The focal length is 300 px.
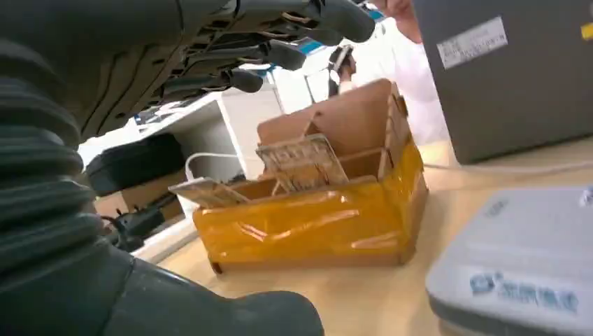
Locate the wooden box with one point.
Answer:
(329, 190)

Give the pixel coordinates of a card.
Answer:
[302,163]

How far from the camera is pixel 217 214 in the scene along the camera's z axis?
0.28m
